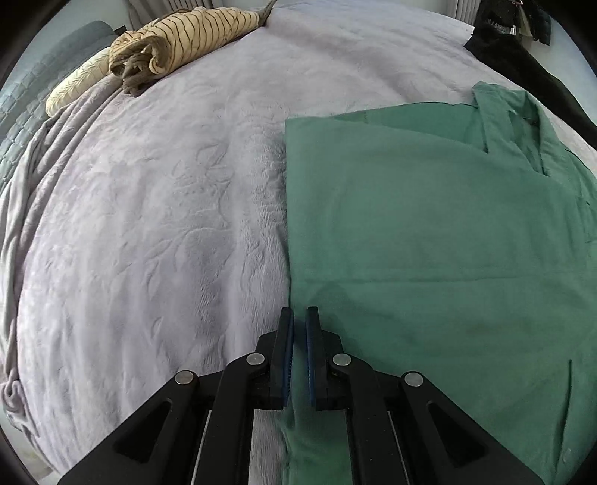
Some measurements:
- depth to pixel 275,214: 156 mm
- depth reading for pixel 455,134: 146 mm
- pixel 376,228 distance from lens: 130 mm
- pixel 260,168/pixel 328,342 farther from lens: pixel 260,168
